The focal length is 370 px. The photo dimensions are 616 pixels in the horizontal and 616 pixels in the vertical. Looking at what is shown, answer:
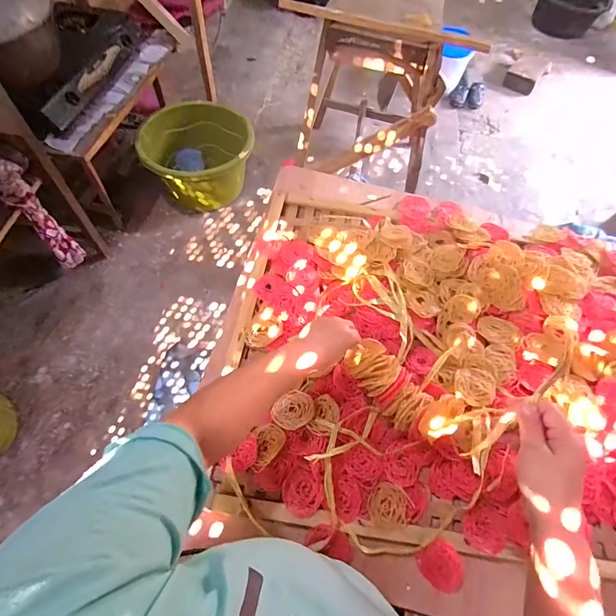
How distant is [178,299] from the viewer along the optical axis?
5.148ft

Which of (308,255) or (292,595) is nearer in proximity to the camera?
(292,595)

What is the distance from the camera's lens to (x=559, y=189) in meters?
2.072

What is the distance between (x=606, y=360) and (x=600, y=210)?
1.757 metres

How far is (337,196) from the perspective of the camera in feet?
2.729

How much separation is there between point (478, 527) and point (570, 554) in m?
0.254

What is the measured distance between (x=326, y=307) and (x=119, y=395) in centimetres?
104.6

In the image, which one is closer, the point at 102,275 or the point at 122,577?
the point at 122,577

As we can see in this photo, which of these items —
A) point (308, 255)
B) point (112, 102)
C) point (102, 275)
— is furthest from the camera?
point (102, 275)

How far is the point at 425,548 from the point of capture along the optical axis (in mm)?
522

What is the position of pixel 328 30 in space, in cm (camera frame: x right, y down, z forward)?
(5.6, -75.6, 100.7)

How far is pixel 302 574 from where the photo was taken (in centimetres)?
30.3

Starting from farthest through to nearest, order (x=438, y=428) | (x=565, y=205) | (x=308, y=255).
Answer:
(x=565, y=205) → (x=308, y=255) → (x=438, y=428)

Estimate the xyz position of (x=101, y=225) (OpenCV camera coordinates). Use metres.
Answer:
(-0.900, -0.360, 1.613)

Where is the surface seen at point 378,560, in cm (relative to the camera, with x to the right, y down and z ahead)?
(10.0, 35.6, 52.0)

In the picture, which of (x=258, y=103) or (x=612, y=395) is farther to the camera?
(x=258, y=103)

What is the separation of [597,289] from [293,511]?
71.5cm

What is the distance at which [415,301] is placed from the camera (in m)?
0.678

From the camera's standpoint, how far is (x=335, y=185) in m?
0.854

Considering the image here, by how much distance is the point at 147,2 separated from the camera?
180.1 cm

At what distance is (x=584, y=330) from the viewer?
0.679 m

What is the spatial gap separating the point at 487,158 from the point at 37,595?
8.105 feet

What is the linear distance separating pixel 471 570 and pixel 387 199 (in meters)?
0.707
